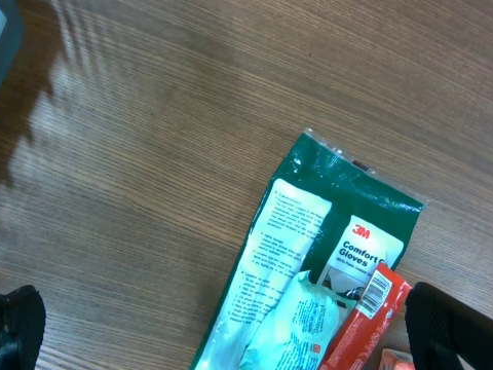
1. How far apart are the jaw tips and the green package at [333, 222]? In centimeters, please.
About 19.4 centimetres.
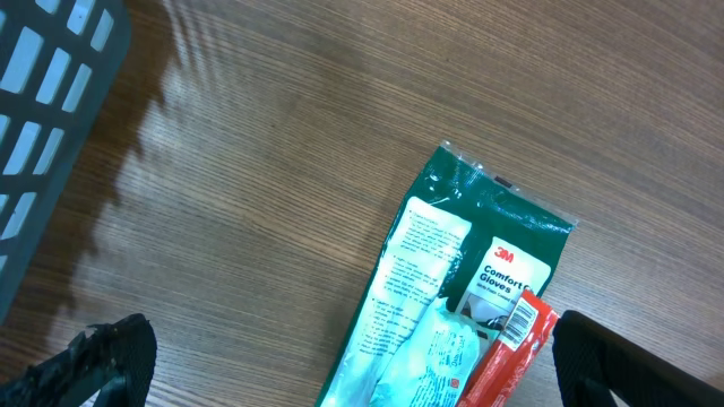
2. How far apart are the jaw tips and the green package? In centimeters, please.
About 19.5 centimetres.
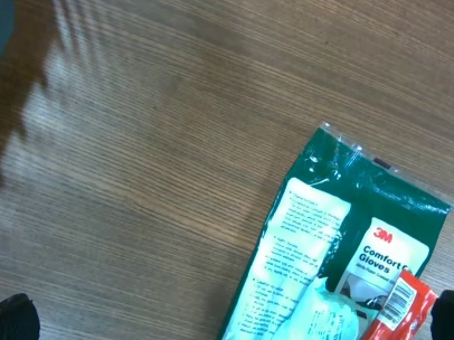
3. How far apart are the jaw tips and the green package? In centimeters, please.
About 19.5 centimetres.
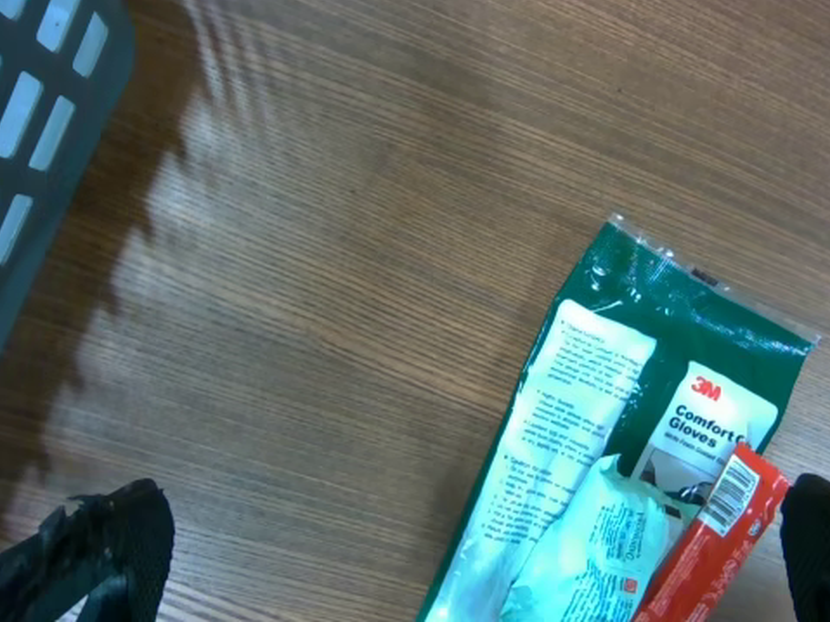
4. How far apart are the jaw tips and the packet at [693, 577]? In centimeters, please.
About 18.4 centimetres.
